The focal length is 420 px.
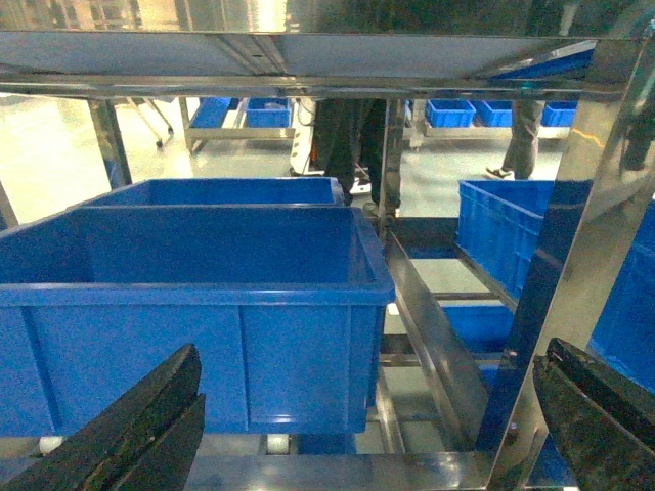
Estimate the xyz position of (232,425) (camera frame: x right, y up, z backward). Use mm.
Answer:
(-107, -172, -419)

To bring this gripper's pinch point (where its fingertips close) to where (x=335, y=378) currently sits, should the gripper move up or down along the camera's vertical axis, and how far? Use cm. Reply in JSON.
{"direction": "down", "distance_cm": 9.7}

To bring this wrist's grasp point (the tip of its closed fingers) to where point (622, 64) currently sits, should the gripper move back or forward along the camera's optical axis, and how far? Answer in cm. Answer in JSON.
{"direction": "forward", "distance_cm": 11.2}

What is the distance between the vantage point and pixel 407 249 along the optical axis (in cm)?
107.0

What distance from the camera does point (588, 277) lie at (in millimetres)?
265

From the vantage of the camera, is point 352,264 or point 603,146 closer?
point 603,146

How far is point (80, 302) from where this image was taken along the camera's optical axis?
0.345m

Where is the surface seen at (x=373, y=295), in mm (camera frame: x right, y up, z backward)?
(30, -33, -355)

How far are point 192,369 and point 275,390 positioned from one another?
327 mm

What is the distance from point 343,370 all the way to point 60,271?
480mm

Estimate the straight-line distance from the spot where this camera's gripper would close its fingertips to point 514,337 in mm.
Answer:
269

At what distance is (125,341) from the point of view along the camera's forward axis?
37.8 cm

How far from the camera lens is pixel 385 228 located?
1040mm

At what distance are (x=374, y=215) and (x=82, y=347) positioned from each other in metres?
0.814

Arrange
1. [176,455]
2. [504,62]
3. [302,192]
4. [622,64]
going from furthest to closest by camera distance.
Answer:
[302,192]
[504,62]
[622,64]
[176,455]

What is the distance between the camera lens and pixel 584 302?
27.5cm

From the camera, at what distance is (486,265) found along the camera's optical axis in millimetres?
883

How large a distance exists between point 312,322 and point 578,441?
0.297 m

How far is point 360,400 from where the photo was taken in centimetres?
41.5

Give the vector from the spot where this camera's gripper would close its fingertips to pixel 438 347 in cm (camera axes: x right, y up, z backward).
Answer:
(12.9, -10.3, -46.8)

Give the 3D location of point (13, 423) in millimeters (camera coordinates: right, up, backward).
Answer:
(-325, -168, -413)

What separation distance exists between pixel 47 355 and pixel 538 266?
430 millimetres

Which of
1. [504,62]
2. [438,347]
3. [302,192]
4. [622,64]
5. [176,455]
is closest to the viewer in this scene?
[176,455]

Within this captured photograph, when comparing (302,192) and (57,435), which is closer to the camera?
(57,435)

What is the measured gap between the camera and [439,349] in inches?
22.14

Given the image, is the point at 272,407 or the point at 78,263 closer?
the point at 272,407

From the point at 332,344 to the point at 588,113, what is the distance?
0.875 feet
